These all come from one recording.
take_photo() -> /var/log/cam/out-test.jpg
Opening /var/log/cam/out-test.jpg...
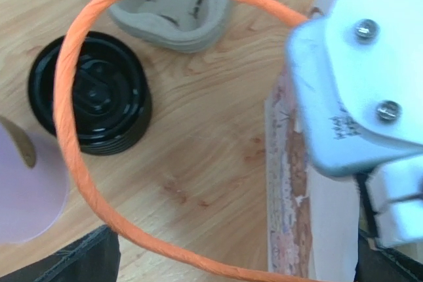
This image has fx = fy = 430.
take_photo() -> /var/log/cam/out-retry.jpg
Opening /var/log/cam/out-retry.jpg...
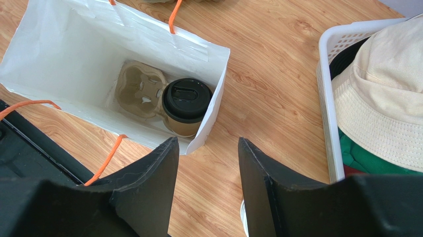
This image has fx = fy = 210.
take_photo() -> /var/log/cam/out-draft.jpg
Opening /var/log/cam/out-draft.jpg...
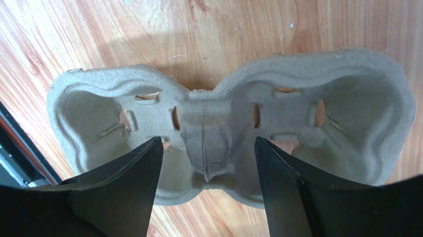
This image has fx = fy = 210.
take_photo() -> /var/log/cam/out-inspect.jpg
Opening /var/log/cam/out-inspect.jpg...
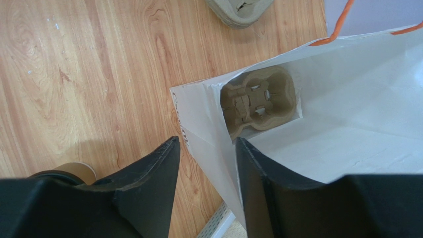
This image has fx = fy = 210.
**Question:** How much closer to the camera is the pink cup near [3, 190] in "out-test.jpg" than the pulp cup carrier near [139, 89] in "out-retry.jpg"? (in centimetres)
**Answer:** 19.7

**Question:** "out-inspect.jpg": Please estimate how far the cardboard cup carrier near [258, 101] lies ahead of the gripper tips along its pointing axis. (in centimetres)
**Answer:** 20.0

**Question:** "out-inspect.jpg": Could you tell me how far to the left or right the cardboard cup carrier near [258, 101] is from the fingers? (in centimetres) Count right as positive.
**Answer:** 9.5

